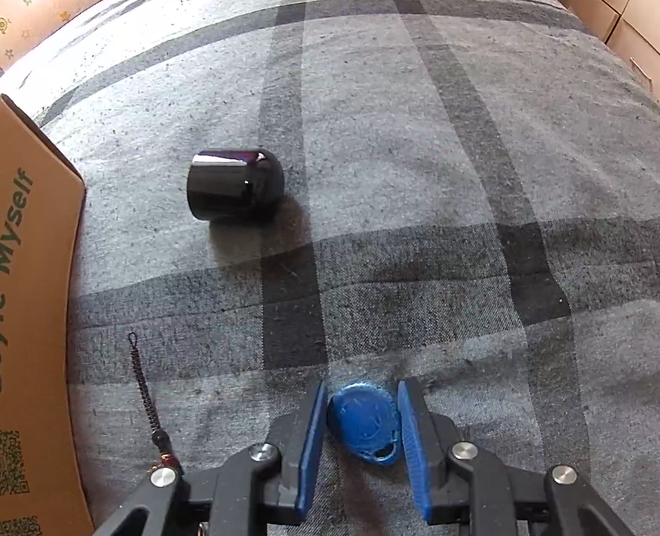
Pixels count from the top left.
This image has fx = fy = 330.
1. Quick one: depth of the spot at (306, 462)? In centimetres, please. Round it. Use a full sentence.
The spot at (306, 462) appears at a camera distance of 7 cm.
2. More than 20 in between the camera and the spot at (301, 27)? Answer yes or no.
no
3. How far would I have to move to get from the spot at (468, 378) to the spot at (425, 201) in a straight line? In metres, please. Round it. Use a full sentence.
Between the spot at (468, 378) and the spot at (425, 201), the distance is 0.09 m.
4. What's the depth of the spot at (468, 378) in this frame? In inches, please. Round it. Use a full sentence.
The spot at (468, 378) appears at a camera distance of 5 in.
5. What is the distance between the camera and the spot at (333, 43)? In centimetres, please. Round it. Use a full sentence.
The camera is separated from the spot at (333, 43) by 23 cm.
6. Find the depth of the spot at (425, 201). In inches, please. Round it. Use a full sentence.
The spot at (425, 201) is at a depth of 6 in.
